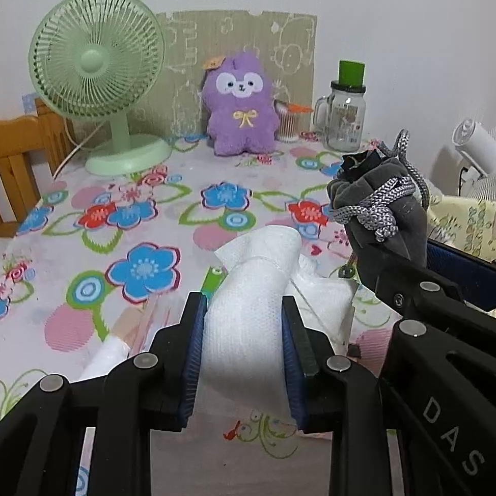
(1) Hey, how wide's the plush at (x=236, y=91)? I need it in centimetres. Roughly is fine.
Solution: 13 cm
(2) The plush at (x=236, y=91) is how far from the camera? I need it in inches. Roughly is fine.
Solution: 22 in
